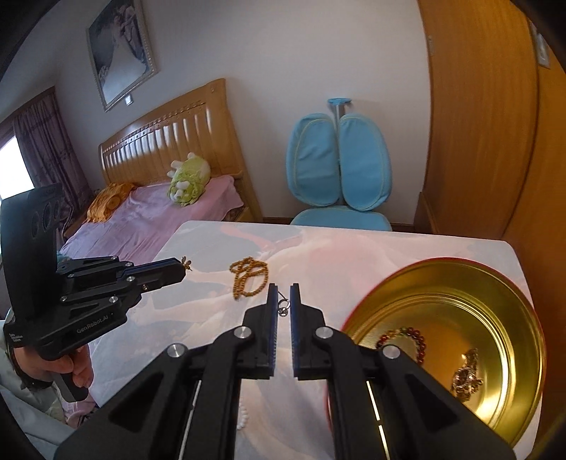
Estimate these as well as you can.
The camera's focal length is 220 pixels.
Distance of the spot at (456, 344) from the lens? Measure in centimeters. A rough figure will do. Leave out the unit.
19
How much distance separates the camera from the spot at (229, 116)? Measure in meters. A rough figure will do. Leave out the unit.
1.08
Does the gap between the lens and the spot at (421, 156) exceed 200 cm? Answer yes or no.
No
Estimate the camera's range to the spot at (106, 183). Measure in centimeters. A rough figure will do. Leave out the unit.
176
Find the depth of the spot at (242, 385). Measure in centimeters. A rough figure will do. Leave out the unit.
22
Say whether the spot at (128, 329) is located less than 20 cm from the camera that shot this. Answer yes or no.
No
